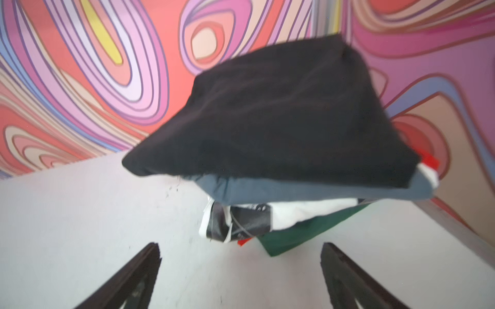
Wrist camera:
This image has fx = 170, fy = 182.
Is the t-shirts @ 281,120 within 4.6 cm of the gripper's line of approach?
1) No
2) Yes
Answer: 1) No
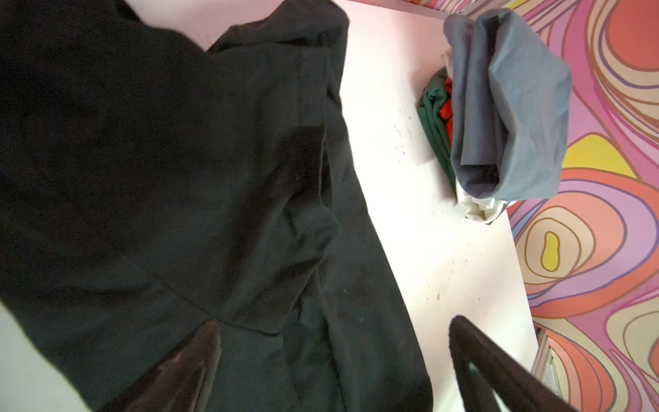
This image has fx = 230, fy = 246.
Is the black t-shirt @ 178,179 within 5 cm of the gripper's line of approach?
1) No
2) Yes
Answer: 1) No
